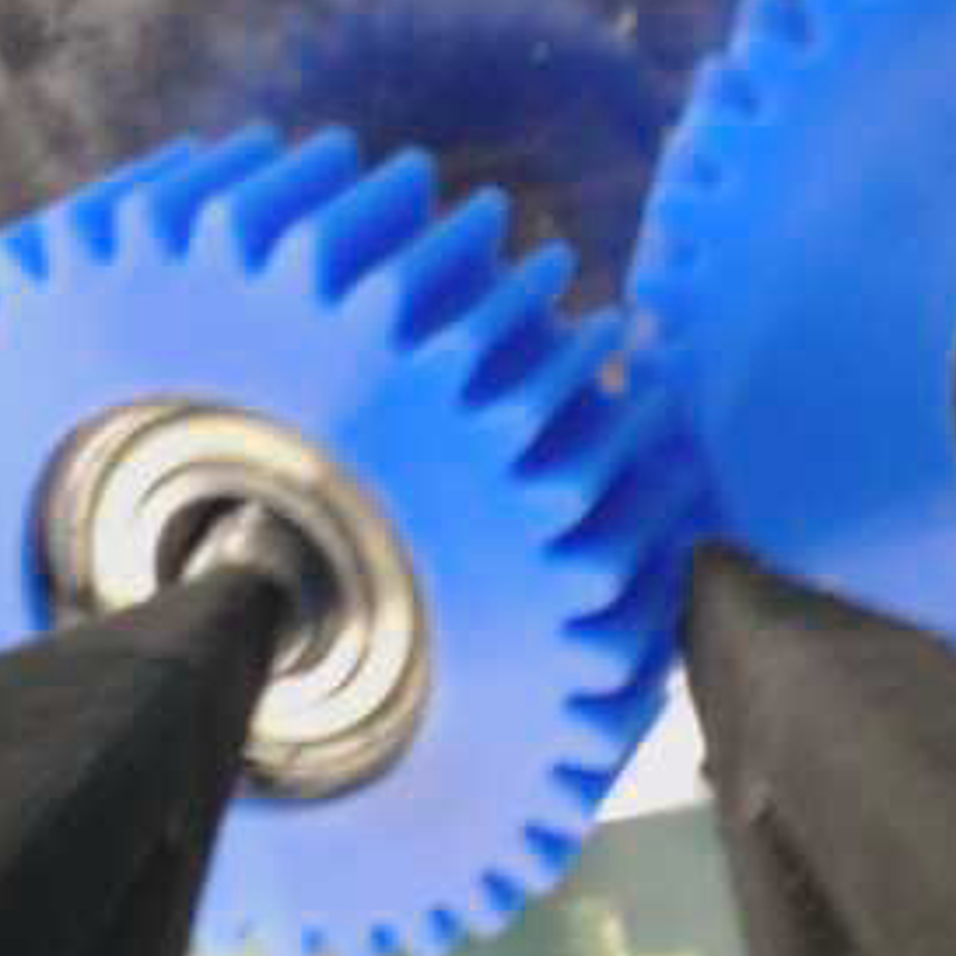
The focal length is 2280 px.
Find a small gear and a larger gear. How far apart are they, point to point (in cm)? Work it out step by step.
Small gear: pixel (418, 414), depth ≈ 15.2 cm
Larger gear: pixel (940, 138), depth ≈ 16.0 cm
Gap across the image ≈ 4.2 cm
Depth gap = 16.0 - 15.2 = 0.8 cm
Total distance = √(gap across the image² + depth gap²) = √(4.2² + 0.8²) = 4.3 cm
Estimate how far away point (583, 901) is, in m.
0.256
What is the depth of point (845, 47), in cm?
16.0
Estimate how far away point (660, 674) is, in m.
0.166
